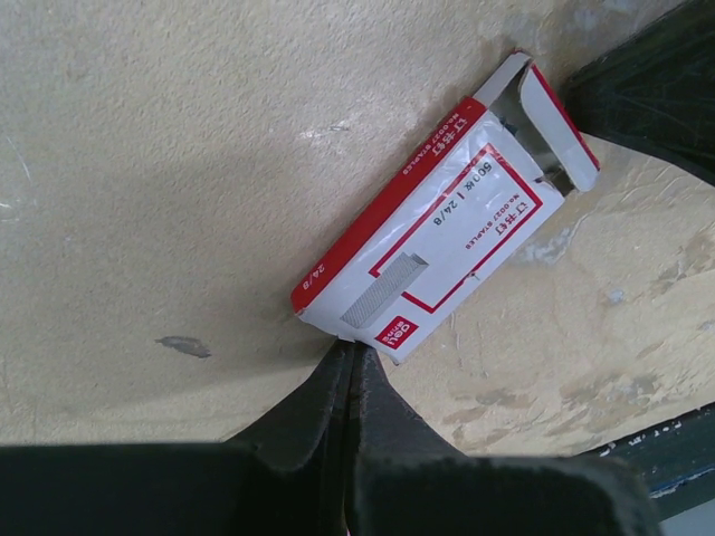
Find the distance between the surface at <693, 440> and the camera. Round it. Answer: Approx. 0.27 m.
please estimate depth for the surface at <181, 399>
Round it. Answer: Approx. 0.14 m.
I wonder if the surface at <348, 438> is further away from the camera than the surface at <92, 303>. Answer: Nope.
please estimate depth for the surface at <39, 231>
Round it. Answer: Approx. 0.11 m.
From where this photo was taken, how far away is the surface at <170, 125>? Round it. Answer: Approx. 0.10 m.
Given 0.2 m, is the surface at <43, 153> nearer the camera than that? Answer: Yep.
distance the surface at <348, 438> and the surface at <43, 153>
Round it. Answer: Approx. 0.08 m.
